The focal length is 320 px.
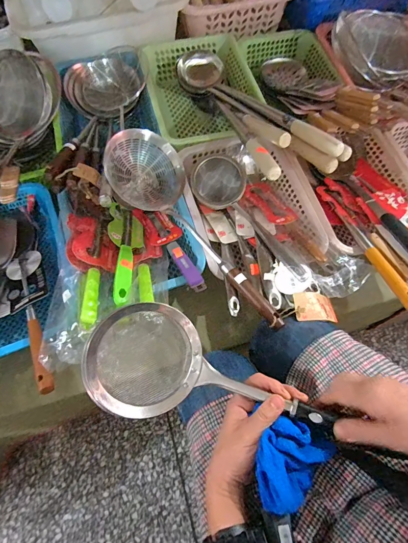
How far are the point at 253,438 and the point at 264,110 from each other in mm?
591

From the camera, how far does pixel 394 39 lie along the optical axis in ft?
2.676

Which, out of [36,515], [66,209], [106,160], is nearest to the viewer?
[106,160]

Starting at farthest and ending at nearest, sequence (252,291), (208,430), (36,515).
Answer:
1. (36,515)
2. (252,291)
3. (208,430)

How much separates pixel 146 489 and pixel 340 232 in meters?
0.800

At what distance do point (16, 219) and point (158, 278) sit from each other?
31.5 cm

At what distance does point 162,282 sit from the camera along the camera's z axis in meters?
0.515

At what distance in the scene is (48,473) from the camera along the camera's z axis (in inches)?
33.51

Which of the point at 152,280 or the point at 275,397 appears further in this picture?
the point at 152,280

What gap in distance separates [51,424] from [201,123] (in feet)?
2.909

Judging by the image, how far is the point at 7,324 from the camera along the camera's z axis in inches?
22.58

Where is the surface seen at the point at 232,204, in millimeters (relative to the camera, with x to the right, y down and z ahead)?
(55, -127, 610)

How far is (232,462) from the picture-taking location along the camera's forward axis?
0.341 m

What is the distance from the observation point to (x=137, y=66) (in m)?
0.745

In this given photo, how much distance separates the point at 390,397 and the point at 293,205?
0.407m

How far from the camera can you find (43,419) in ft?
2.875

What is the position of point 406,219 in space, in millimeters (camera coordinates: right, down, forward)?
(359, -92, 569)

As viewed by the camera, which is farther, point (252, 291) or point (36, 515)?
point (36, 515)

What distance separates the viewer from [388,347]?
99.1cm

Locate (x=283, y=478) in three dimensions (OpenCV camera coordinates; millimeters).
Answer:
(77, 202, 313)

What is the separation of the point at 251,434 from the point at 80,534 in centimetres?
75.2

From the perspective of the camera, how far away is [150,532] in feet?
2.632

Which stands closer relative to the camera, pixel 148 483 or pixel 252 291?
pixel 252 291
